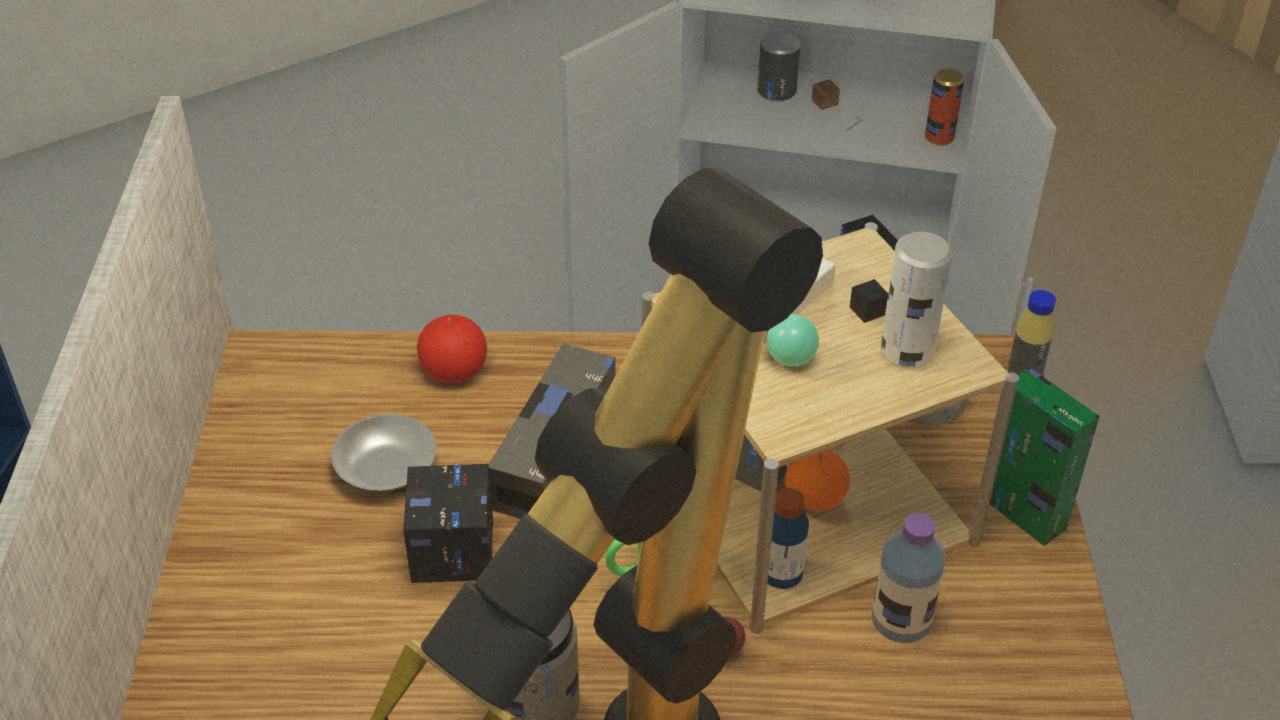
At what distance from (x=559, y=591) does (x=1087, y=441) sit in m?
0.674

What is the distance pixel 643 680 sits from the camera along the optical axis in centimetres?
140.6

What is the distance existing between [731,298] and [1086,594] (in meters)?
0.744

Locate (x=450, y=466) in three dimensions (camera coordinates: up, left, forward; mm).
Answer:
(-112, 200, 1673)

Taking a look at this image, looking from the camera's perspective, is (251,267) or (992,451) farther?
(251,267)

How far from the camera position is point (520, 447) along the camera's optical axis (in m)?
1.715

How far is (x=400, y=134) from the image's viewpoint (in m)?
3.807

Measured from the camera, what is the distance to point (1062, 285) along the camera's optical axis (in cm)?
341.6

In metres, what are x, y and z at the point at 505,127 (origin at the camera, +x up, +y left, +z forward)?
(0.562, 0.325, 3.830)

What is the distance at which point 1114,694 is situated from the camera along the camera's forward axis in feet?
5.158

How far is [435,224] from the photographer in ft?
11.670

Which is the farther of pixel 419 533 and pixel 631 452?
pixel 419 533

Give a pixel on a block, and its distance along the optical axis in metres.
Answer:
[869, 300], 1.582 metres

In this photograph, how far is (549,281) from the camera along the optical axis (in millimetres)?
3417

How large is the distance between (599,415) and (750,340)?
132 mm

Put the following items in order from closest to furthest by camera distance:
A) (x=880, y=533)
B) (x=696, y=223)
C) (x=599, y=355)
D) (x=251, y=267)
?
(x=696, y=223) → (x=880, y=533) → (x=599, y=355) → (x=251, y=267)

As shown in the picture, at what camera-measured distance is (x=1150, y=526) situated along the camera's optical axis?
292.3 cm

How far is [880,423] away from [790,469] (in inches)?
9.18
